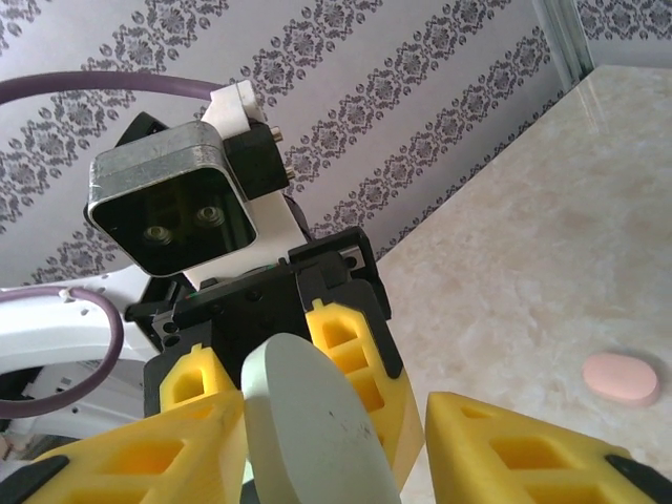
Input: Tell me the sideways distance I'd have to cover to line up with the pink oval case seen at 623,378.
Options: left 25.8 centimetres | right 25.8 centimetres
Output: right 25.8 centimetres
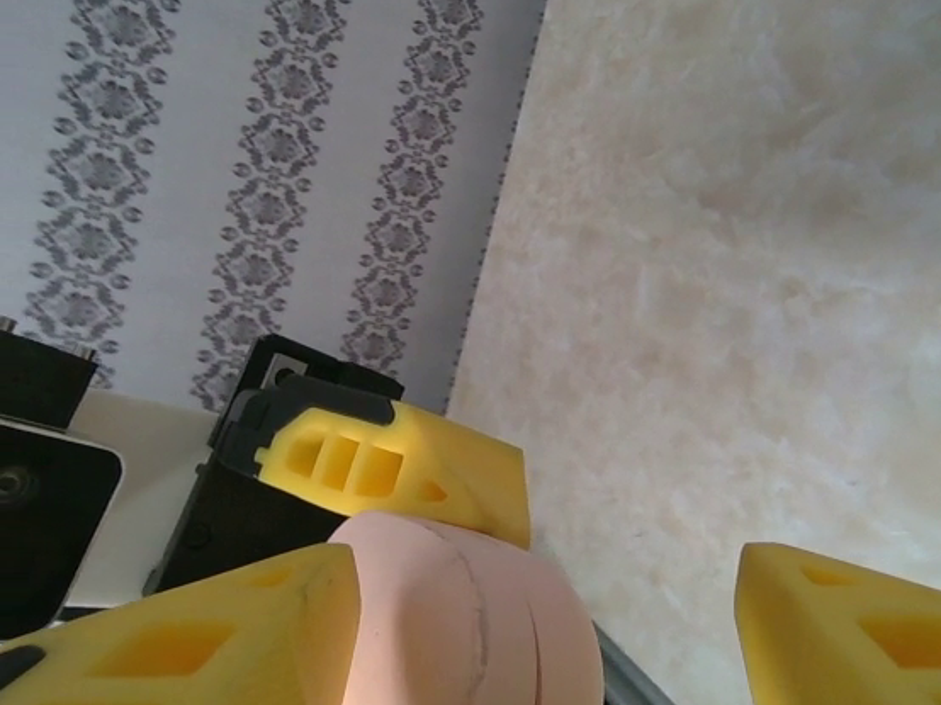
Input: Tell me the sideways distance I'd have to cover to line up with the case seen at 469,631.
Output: Left 1.1 centimetres.
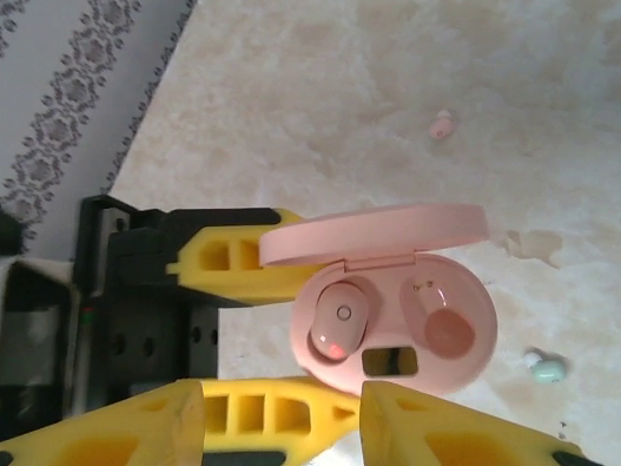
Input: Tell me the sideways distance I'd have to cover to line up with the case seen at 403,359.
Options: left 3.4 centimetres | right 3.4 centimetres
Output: right 3.4 centimetres
